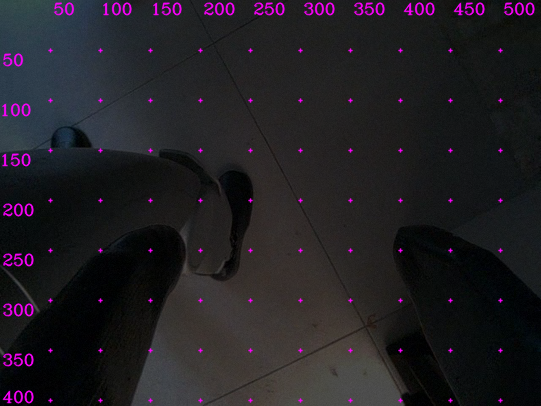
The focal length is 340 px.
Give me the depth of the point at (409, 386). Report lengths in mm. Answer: about 620 millimeters
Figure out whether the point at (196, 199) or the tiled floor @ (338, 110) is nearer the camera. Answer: the point at (196, 199)
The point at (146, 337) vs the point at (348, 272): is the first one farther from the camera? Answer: no
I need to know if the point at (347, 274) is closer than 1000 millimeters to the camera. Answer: yes
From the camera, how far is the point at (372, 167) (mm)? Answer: about 597 millimeters
